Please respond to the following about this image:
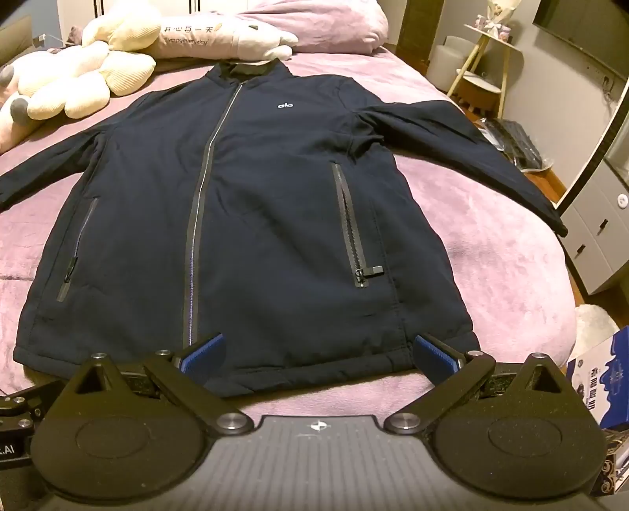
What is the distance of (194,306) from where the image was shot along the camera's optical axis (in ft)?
0.757

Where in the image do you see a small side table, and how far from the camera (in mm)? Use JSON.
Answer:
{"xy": [479, 82], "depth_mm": 1678}

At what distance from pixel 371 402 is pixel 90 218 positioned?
366mm

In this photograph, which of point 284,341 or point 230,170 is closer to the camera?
point 284,341

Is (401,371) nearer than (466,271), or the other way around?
(401,371)

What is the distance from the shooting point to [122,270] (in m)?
0.251

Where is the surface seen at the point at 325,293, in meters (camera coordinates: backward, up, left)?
(-0.243, -0.022, -0.006)

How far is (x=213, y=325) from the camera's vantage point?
0.731 feet

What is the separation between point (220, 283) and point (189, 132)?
0.291 metres

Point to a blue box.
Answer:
(601, 377)

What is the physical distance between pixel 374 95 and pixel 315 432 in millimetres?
580

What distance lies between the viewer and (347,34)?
757mm

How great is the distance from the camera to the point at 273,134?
0.395 meters

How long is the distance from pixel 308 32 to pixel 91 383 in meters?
1.054

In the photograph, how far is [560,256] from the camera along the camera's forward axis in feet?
1.119

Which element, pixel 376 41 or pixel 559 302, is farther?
pixel 376 41

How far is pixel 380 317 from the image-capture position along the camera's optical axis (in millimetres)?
233

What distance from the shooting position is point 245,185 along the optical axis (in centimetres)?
32.0

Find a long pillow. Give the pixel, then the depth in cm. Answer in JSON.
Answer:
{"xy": [220, 35], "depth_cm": 61.5}

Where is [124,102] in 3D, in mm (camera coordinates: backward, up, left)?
(-560, 437, 515)
